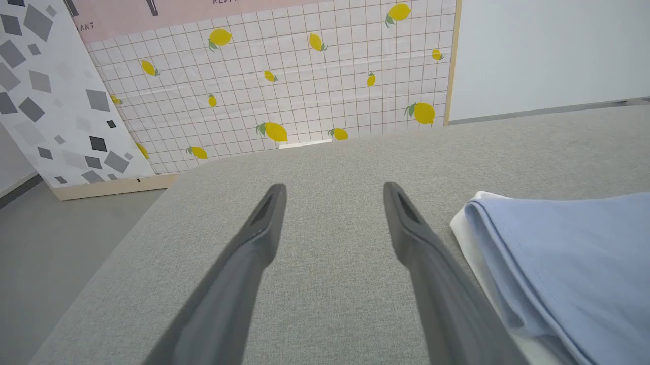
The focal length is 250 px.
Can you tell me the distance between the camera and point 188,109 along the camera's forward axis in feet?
3.007

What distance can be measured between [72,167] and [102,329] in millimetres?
1212

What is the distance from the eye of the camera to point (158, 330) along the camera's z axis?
21.3 centimetres

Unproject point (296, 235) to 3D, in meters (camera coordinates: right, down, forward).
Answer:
(-0.030, 0.069, 0.273)

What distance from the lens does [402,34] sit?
2.652 ft

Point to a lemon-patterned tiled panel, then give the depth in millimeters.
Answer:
(285, 86), 887 millimeters

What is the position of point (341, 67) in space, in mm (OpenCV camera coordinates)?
(62, -371, 859)

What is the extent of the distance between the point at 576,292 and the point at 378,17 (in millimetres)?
853

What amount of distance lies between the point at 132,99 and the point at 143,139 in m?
0.164

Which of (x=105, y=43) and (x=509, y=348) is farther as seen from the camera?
(x=105, y=43)

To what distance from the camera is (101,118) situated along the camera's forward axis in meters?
0.919

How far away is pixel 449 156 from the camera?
0.363 meters

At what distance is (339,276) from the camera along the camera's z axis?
22.7 centimetres

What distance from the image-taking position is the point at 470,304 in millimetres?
55

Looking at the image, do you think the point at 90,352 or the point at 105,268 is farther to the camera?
the point at 105,268

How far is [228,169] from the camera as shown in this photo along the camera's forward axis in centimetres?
44.3

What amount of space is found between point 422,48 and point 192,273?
0.918 metres

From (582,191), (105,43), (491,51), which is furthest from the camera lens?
(491,51)

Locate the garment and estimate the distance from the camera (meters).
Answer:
(568, 263), 0.173 meters
